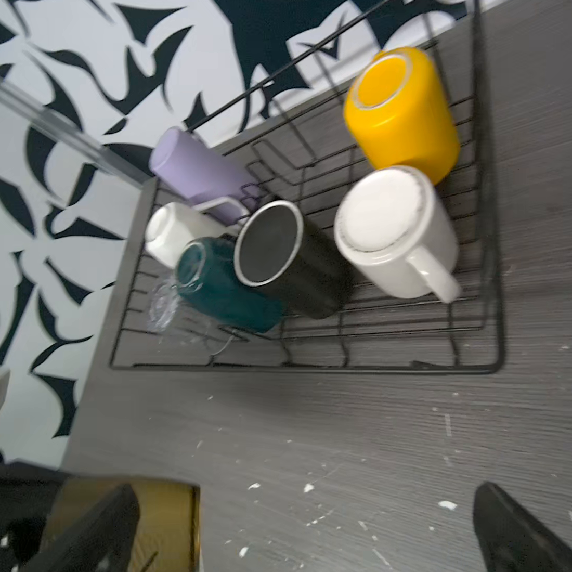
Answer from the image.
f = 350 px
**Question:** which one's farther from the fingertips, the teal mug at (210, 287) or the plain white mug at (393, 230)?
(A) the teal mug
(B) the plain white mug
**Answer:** A

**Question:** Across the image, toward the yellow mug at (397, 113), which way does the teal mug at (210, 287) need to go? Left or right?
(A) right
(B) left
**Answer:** A

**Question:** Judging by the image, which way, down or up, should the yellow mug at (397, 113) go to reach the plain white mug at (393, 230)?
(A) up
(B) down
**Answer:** B

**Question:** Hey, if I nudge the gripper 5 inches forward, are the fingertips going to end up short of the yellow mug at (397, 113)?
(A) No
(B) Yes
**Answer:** B

